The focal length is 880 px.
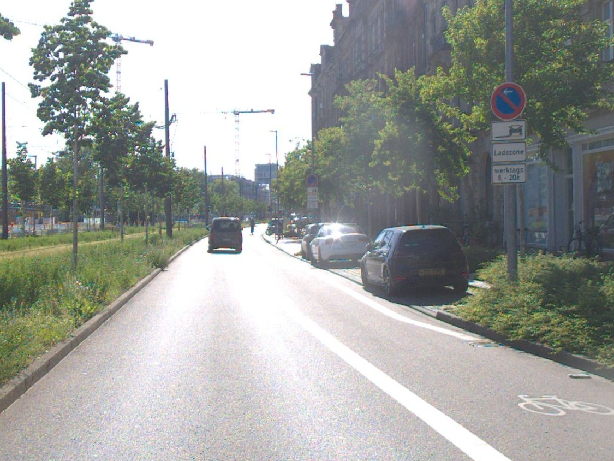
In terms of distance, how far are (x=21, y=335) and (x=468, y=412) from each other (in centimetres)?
437

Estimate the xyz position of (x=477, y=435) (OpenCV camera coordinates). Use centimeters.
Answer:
(128, 148, 680)

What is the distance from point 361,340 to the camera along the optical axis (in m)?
11.9

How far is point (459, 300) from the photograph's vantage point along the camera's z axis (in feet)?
55.9

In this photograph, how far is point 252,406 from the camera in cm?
753

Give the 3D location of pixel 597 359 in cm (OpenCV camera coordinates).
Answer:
(315, 133, 987)

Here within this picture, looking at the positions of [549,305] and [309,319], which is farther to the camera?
[309,319]

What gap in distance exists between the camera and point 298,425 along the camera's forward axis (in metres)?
6.84

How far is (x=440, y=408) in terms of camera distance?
7.68m

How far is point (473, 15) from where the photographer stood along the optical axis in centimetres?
2062

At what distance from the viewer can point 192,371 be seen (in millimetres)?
9181

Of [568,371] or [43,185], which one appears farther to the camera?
[43,185]

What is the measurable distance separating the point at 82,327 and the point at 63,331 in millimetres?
600

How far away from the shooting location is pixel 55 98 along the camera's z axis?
18.9m

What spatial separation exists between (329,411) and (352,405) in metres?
0.32

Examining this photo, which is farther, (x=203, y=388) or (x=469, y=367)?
(x=469, y=367)

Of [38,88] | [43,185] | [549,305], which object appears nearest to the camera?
[549,305]

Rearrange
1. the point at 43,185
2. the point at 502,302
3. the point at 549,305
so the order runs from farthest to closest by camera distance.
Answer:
1. the point at 43,185
2. the point at 502,302
3. the point at 549,305

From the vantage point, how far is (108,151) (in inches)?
1103

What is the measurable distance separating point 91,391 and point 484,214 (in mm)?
31293

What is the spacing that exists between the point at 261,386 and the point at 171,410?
4.62ft

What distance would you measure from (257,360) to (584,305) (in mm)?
4084

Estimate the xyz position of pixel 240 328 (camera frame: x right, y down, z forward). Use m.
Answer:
(-0.99, 1.38, 13.02)
